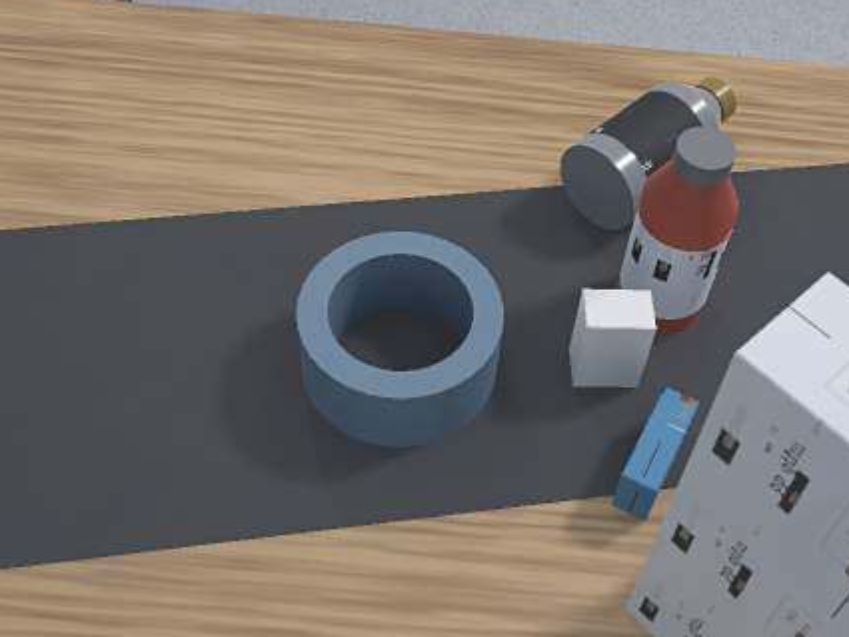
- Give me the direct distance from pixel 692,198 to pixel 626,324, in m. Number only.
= 0.072
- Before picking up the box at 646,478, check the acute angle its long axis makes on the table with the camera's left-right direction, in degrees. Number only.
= 61
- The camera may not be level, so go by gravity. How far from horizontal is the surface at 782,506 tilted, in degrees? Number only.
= 90
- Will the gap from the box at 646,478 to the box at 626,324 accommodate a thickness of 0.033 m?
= no
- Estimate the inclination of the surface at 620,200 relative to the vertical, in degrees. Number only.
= 0
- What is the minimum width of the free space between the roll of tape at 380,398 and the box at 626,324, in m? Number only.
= 0.042
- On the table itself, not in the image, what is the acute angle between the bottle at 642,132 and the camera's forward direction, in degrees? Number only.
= 45
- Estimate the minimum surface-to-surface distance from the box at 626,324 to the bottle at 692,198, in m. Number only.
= 0.016
